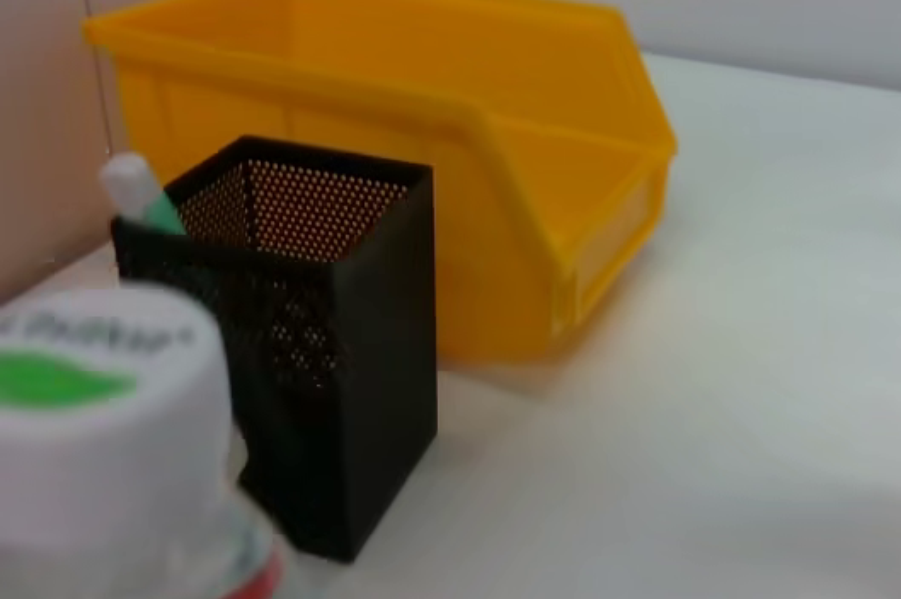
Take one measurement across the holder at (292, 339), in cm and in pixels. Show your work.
True size ≈ 13.0 cm
Edges: (229, 144), (418, 464)
Apparent size = √((418 − 229)² + (464 − 144)²) = 372 px
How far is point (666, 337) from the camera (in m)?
0.46
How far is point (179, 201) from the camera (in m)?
0.33
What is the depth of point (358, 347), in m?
0.30
